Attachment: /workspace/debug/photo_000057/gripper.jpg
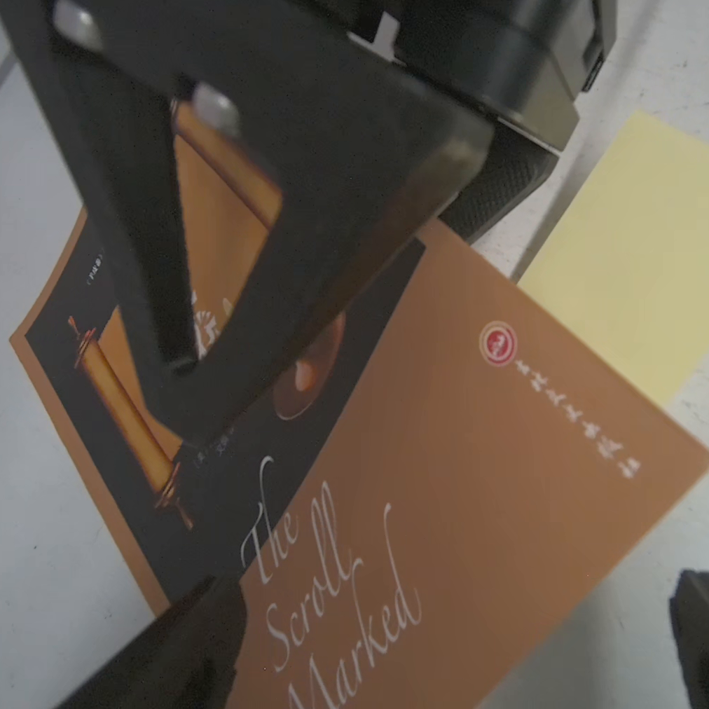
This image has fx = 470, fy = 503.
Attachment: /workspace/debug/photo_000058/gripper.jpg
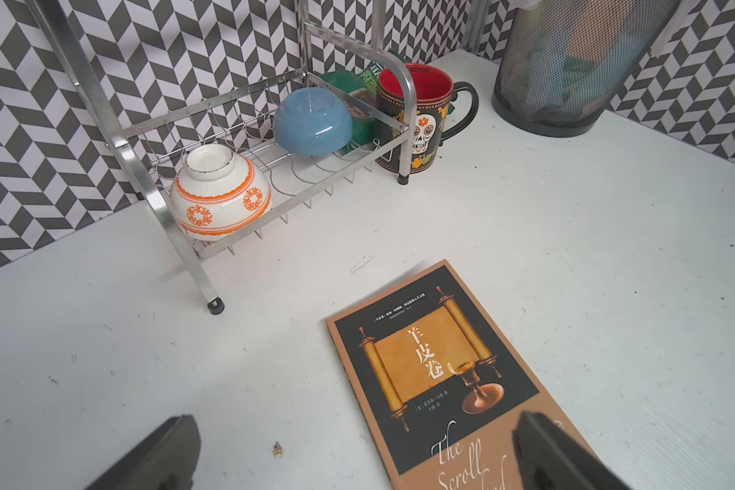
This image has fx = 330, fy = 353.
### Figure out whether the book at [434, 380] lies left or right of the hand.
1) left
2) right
2) right

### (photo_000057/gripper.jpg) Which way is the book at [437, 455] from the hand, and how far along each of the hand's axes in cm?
0.8 cm right, 0.9 cm up and 2.2 cm forward

